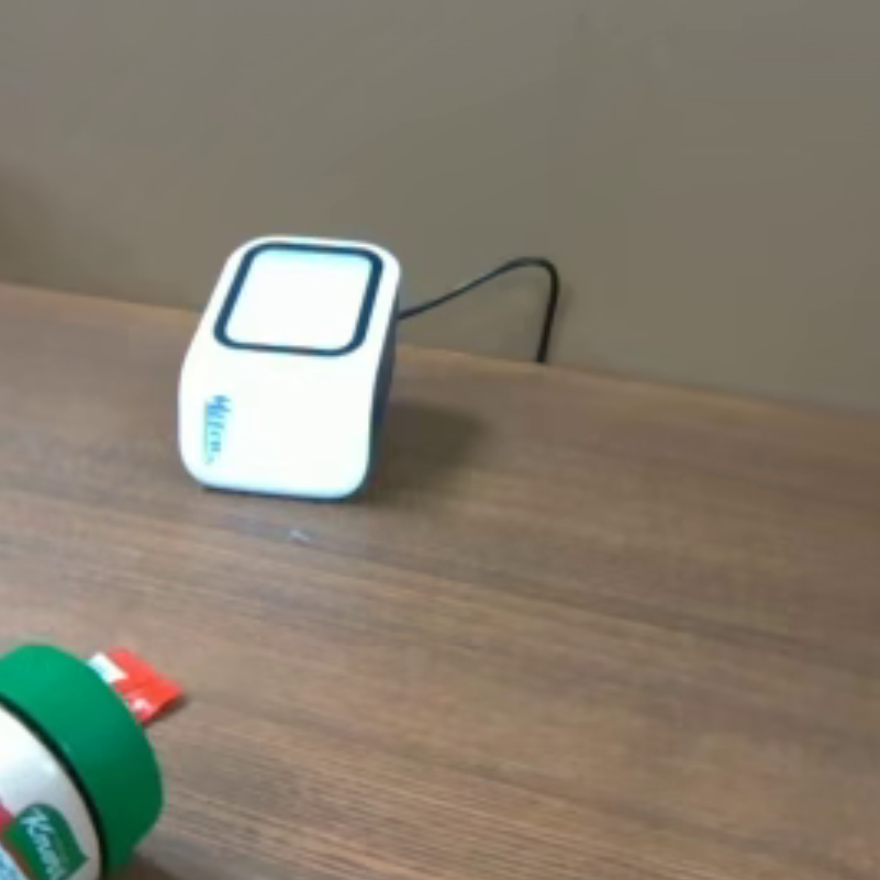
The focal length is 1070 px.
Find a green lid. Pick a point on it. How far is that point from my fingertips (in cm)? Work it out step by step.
Where the fingertips would meet: pixel (459, 784), depth: about 9.5 cm
Green lid: pixel (34, 680), depth: about 26.3 cm
Ahead = object depth - fingertip depth = 26.3 - 9.5 = 16.8 cm
Right of the fingertips: about -10.5 cm
Down from the fingertips: about 3.6 cm
Distance = sqrt(ahead^2 + right^2 + down^2) = sqrt(16.8^2 + (-10.5)^2 + 3.6^2) = 20.1 cm
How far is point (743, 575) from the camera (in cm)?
45.8
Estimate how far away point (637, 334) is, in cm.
62.5
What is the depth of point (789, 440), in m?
0.572
